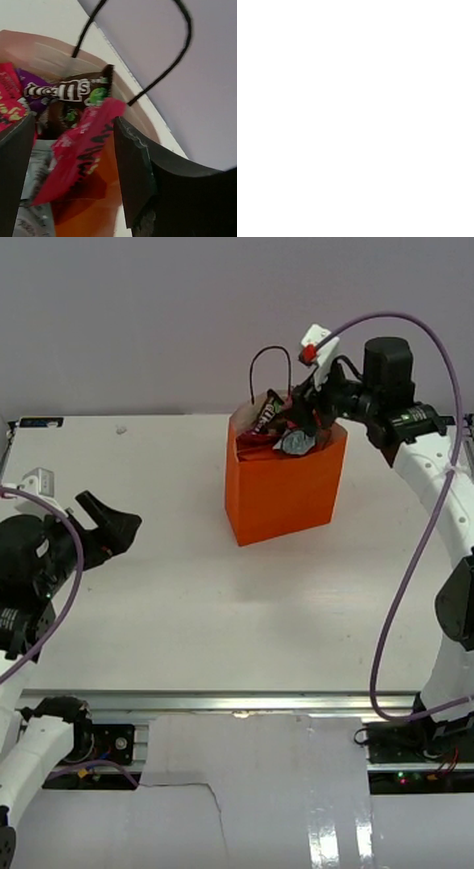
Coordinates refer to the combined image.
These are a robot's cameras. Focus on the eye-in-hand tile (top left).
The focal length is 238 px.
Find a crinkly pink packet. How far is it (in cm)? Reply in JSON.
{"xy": [83, 153], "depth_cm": 16.4}
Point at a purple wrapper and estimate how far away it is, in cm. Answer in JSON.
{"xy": [30, 81], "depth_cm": 24.6}
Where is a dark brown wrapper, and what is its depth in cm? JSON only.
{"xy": [68, 92], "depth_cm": 22.2}
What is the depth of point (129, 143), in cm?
10.4
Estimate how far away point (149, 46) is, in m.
0.482
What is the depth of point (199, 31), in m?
0.379
